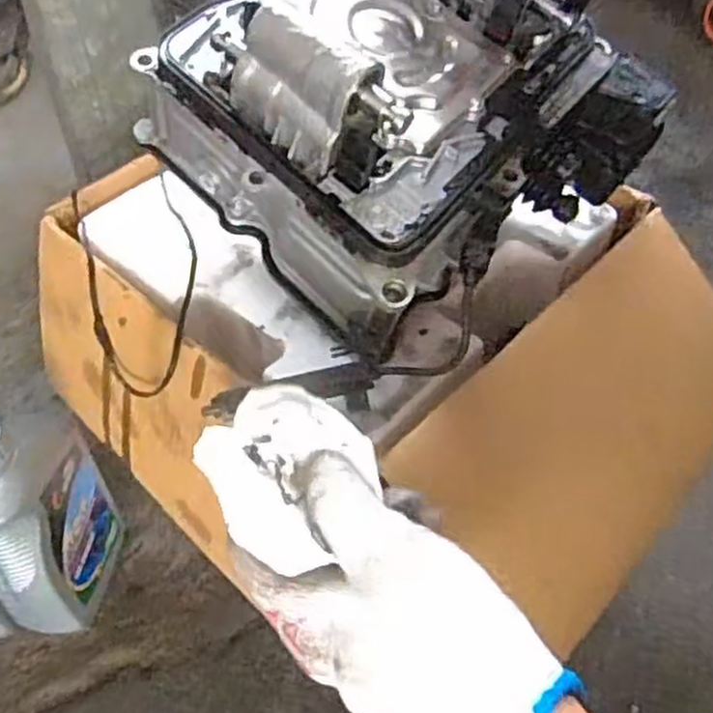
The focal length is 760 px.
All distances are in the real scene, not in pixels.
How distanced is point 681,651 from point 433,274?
1.497ft

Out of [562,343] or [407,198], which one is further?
[562,343]

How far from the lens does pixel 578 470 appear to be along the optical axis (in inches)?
20.56

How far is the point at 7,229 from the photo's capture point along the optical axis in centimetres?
96.0

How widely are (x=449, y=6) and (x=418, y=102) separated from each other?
7.9 centimetres

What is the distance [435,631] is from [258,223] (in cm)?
26.1

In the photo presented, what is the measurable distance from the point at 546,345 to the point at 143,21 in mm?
433

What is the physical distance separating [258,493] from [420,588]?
78 millimetres

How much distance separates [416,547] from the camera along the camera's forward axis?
0.288m

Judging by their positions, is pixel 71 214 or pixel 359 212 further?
pixel 71 214

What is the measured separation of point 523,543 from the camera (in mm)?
494

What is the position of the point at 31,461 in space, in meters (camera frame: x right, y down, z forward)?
(-0.232, 0.074, 0.543)

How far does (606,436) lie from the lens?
20.87 inches

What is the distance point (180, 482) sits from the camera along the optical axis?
493mm

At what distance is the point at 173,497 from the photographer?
0.508 meters

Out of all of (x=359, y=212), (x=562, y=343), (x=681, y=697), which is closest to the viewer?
(x=359, y=212)

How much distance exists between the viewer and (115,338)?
19.15 inches

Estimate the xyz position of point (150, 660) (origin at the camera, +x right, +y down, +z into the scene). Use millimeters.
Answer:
(-168, 244, 637)

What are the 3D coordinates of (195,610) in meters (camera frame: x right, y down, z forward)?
(-0.137, 0.213, 0.665)

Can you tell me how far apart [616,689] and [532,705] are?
43.4 cm

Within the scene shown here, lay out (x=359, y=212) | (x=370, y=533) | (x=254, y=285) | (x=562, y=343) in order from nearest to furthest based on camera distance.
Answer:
(x=370, y=533), (x=359, y=212), (x=254, y=285), (x=562, y=343)

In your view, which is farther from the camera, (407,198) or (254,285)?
(254,285)

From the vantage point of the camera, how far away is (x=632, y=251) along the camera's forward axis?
537 mm
